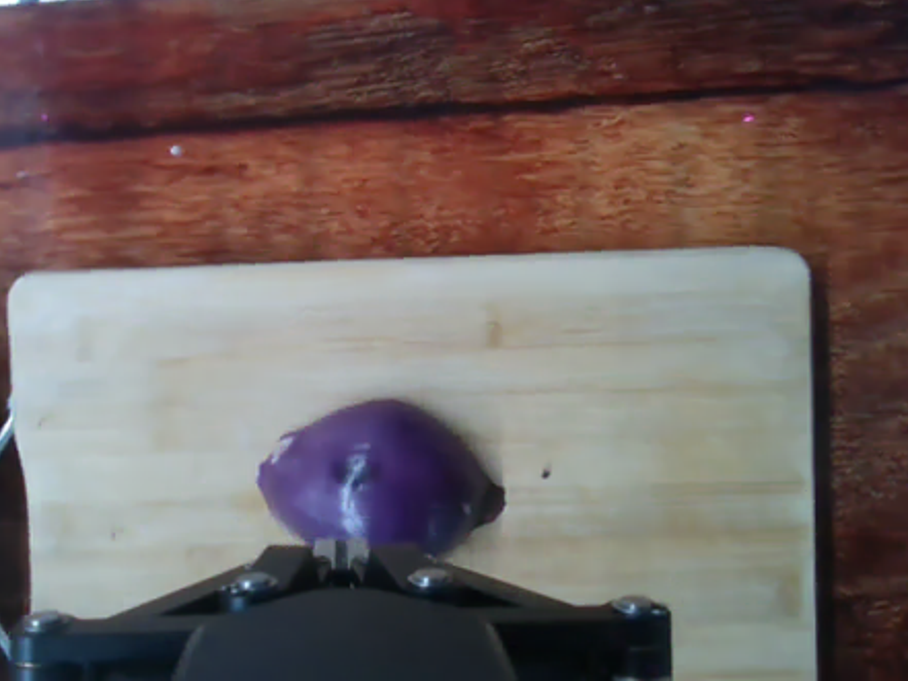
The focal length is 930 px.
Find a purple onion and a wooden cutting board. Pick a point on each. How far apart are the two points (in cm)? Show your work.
Purple onion: at (369, 476), depth ≈ 36.2 cm
Wooden cutting board: at (612, 365), depth ≈ 38.9 cm
Gap across the image ≈ 11.0 cm
Depth gap = 38.9 − 36.2 = 2.7 cm
Total distance = √(gap across the image² + depth gap²) = √(11.0² + 2.7²) = 11.3 cm
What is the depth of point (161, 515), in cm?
39.2
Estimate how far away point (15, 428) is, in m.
0.394
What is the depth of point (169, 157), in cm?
40.6
